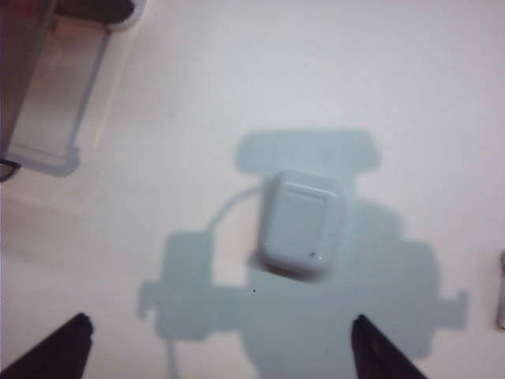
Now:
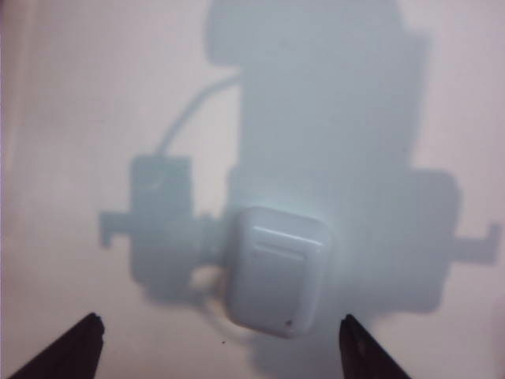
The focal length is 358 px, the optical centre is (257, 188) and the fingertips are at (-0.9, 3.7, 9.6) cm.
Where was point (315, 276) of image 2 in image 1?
[332, 217]
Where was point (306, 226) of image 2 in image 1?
[325, 185]
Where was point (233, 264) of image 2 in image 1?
[265, 214]
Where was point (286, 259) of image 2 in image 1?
[310, 202]
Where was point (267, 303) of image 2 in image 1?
[295, 238]
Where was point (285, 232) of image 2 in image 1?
[309, 184]
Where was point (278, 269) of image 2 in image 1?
[304, 210]
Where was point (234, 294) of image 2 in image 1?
[268, 232]
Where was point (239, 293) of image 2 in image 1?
[272, 230]
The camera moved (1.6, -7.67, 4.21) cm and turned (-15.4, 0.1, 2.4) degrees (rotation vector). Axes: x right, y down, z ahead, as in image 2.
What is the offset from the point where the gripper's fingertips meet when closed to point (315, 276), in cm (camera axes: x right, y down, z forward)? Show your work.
Same point in image 1: (332, 217)
Lens distortion: small
With the camera's turn undone = (332, 217) rotated by (15.4, -0.1, -2.4) degrees = (332, 117)
Shift in y = 117 - 276 = -159 px
Pixels from centre = 117 - 188 = -71 px
Depth = (focal length · move down - pixels from centre · move ahead) / shift = (358 · (-7.67) - (-71) · 4.21) / (-159) = (-2745.86 - (-298.91)) / (-159) = -2446.95 / (-159) = 15.4 cm
Right of the camera = (x - centre x) · depth / focal length = (315 - 257) · 15.4 / 358 = 2.5 cm
Down from the camera = (y - centre y) · depth / focal length = (276 - 188) · 15.4 / 358 = 3.8 cm
From the fingertips = (right, down, depth) - fingertips = (2.5, 3.8, 15.4) - (-0.9, 3.7, 9.6) = (3.4, 0.1, 5.8) cm
If I closed now, would that point be between the fingertips? no
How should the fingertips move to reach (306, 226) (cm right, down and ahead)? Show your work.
Same point in image 1: (325, 185)
Lens distortion: small
With the camera's turn undone = (325, 185) rotated by (15.4, -0.1, -2.4) degrees = (325, 83)
Shift in y = 83 - 226 = -143 px
Pixels from centre = 83 - 188 = -105 px
Depth = (focal length · move down - pixels from centre · move ahead) / shift = (358 · (-7.67) - (-105) · 4.21) / (-143) = (-2745.86 - (-442.05)) / (-143) = -2303.81 / (-143) = 16.1 cm
Right of the camera = (x - centre x) · depth / focal length = (306 - 257) · 16.1 / 358 = 2.2 cm
Down from the camera = (y - centre y) · depth / focal length = (226 - 188) · 16.1 / 358 = 1.7 cm
From the fingertips = (right, down, depth) - fingertips = (2.2, 1.7, 16.1) - (-0.9, 3.7, 9.6) = (3.1, -2.0, 6.5) cm
If I closed now, would that point be between the fingertips? no
